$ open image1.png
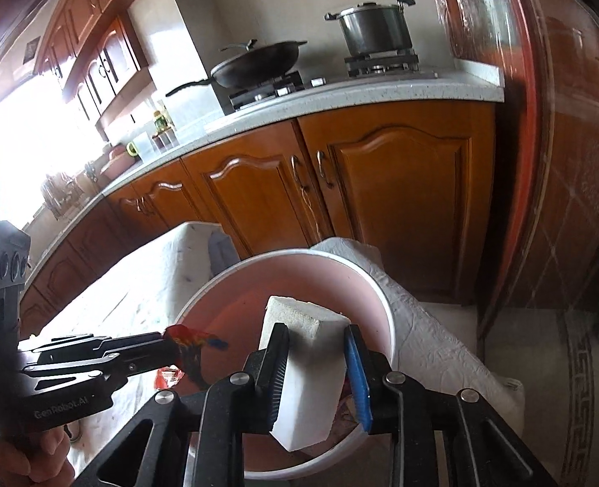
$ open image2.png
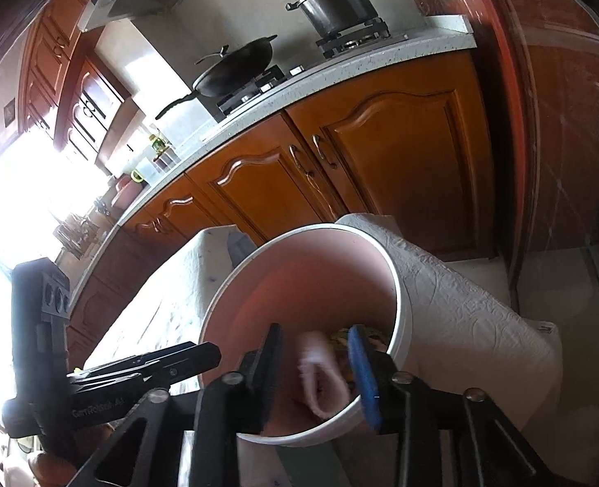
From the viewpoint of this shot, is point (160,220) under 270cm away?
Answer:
yes
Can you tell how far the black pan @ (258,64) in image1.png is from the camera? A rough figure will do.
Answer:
65cm
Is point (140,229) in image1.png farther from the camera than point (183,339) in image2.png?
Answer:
yes
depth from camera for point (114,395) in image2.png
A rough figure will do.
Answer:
8cm
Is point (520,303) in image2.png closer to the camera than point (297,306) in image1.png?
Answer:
no
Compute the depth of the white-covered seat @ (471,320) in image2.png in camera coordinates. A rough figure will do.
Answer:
30cm
